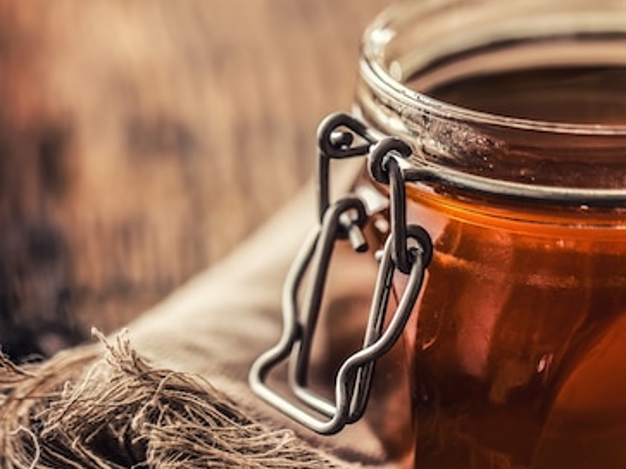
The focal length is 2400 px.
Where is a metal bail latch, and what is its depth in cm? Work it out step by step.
Location: (316, 273)
Opposite edges: (313, 428), (378, 142)
Size in the image = sqrt((378 - 313)^2 + (428 - 142)^2) = 293 px
Actual size: about 5.0 cm
Depth = focal length * actual size / size in the image = 2400 * 5.0 / 293 = 41.0 cm
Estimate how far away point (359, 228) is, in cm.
41.1
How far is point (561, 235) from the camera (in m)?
0.381
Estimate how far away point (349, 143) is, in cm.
40.9
